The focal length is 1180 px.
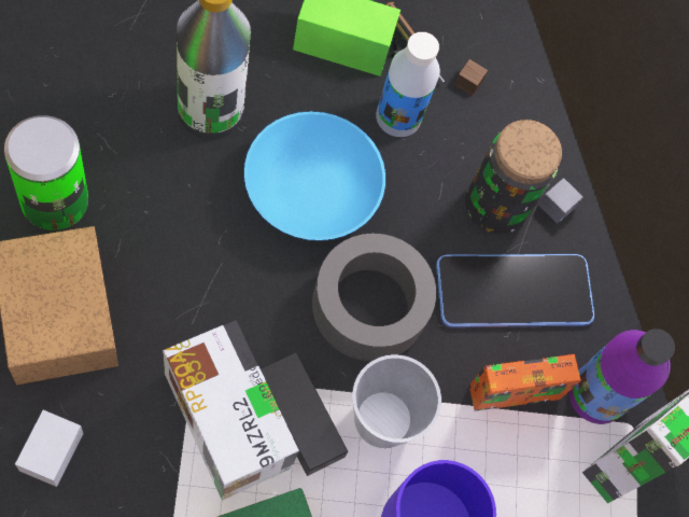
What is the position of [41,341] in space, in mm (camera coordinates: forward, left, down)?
(1060, 273, 75)

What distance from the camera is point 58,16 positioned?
125.3cm

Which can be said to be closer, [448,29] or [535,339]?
[535,339]

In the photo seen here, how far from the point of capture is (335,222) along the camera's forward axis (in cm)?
119.5

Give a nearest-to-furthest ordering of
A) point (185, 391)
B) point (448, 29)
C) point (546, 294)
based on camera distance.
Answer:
point (185, 391), point (546, 294), point (448, 29)

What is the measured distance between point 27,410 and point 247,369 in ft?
0.705

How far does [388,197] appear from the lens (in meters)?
1.223

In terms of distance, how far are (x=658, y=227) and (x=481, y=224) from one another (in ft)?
1.874

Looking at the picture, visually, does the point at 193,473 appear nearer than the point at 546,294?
Yes

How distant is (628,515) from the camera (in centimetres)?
112.8

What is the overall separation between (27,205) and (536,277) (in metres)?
0.508

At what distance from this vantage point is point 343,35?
1223 millimetres

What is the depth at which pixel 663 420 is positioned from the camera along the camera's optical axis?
0.974m

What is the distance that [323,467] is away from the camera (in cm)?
110.6

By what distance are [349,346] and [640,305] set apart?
2.630 ft

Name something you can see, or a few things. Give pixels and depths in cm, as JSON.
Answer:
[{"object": "box", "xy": [229, 409], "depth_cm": 104.1}, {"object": "bottle", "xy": [409, 86], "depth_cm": 115.8}, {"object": "cup", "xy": [395, 401], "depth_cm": 113.7}]

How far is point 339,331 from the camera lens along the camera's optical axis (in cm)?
111.1

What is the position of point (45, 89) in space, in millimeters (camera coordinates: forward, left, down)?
(1219, 309, -174)
